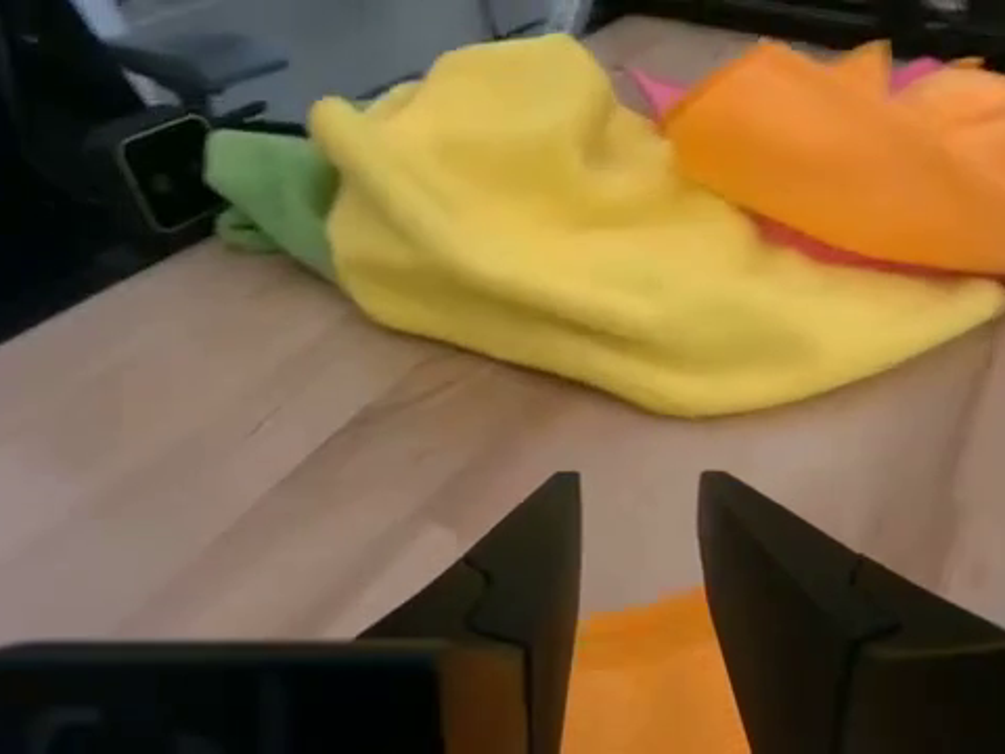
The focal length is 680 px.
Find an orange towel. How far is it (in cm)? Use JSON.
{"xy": [648, 694], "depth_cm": 16.7}
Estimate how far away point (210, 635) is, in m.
0.18
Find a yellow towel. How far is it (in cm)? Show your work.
Location: (532, 248)
Opposite edges: (310, 128), (957, 334)
Apparent span = √((957 − 310)² + (334 − 128)²) = 679 px
Real span ≈ 25.6 cm
Distance = focal length × real span / apparent span = 680 × 25.6 / 679 = 25.6 cm
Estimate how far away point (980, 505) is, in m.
0.21
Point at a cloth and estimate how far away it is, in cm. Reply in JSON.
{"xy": [974, 176], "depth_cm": 26.2}
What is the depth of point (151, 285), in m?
0.29
